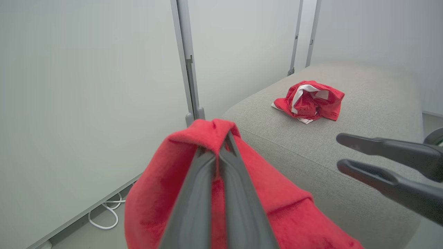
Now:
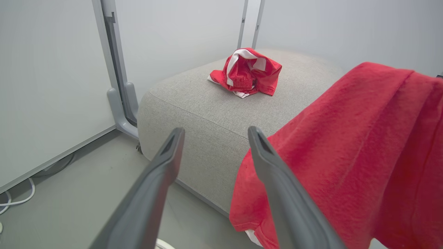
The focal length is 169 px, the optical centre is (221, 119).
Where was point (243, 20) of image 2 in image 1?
[296, 37]
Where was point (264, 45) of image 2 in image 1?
[319, 59]
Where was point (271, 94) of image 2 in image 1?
[335, 119]
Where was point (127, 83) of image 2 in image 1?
[199, 107]
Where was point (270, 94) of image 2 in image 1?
[334, 119]
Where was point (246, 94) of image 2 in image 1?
[310, 120]
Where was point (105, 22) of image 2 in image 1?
[186, 63]
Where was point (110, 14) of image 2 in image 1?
[189, 57]
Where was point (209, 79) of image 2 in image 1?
[273, 105]
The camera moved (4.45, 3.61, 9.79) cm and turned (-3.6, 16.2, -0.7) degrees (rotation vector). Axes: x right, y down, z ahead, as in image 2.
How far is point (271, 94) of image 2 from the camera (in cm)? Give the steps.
In image 1: (335, 119)
Lens distortion: small
Corrected for the turn = (335, 119) rotated by (3.6, -16.2, 0.7) degrees = (275, 110)
Parallax in y = 110 − 94 = 16 px
Pixels from centre = 110 − 119 = -9 px
Depth = (focal length × move down − pixels from centre × move ahead) / parallax = (169 × 3.61 − (-9) × 9.79) / 16 = (610.09 − (-88.11)) / 16 = 698.2 / 16 = 43.6 cm
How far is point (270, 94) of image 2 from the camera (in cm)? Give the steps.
In image 1: (334, 119)
Lens distortion: small
Corrected for the turn = (334, 119) rotated by (3.6, -16.2, 0.7) degrees = (275, 110)
Parallax in y = 110 − 94 = 16 px
Pixels from centre = 110 − 119 = -9 px
Depth = (focal length × move down − pixels from centre × move ahead) / parallax = (169 × 3.61 − (-9) × 9.79) / 16 = (610.09 − (-88.11)) / 16 = 698.2 / 16 = 43.6 cm
